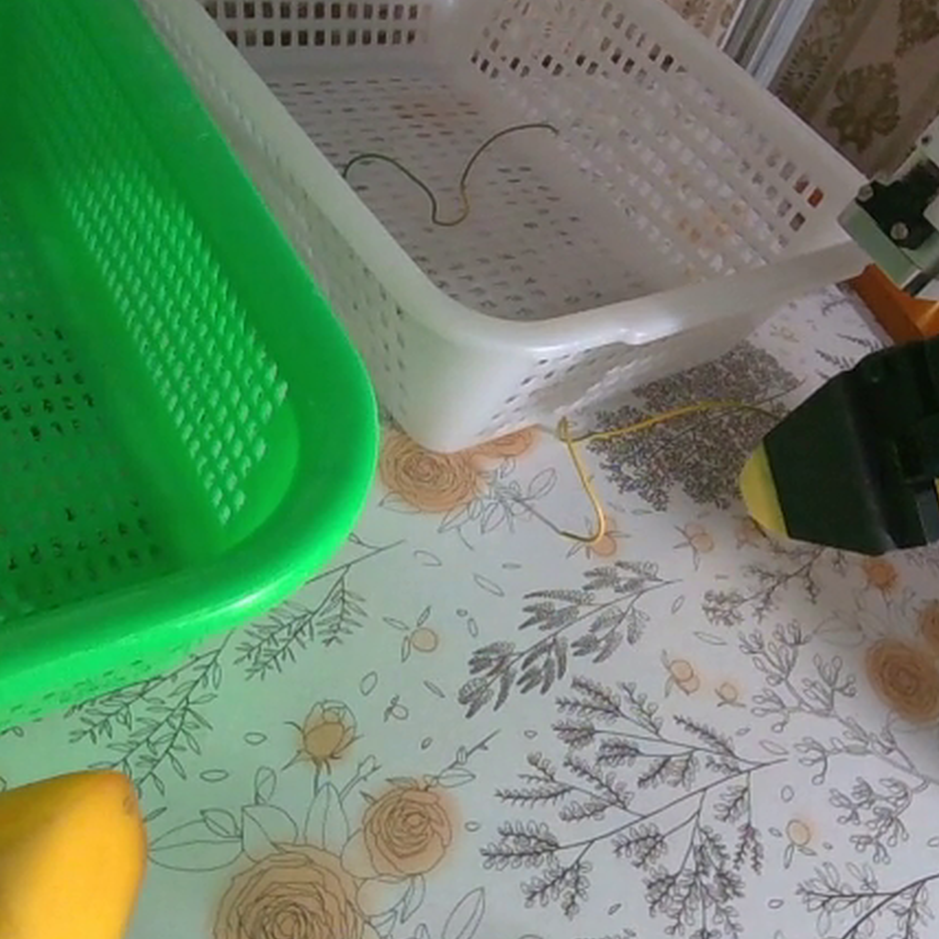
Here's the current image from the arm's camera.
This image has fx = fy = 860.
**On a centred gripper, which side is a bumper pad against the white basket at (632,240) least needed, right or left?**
Left.

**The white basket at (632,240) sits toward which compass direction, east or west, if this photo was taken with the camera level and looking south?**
West.

